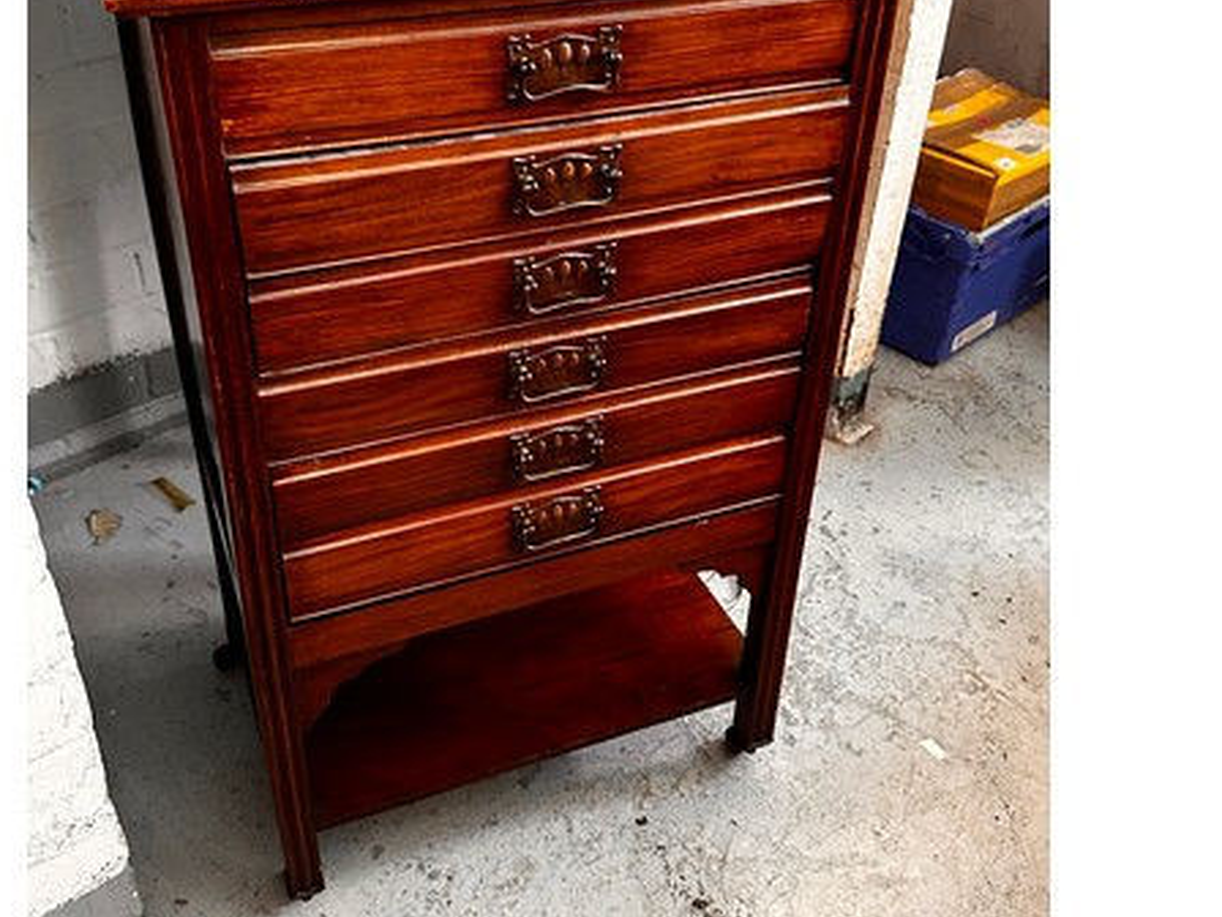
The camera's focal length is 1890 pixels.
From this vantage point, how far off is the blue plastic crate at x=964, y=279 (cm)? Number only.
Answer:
259.2
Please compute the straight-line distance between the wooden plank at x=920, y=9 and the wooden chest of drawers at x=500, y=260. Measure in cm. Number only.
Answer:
78.6
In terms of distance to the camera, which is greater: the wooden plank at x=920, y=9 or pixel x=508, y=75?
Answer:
wooden plank at x=920, y=9
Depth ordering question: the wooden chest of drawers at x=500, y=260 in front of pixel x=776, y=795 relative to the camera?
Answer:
Yes
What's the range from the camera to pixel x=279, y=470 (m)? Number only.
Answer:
1.655
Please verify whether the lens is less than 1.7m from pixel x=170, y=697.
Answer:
No
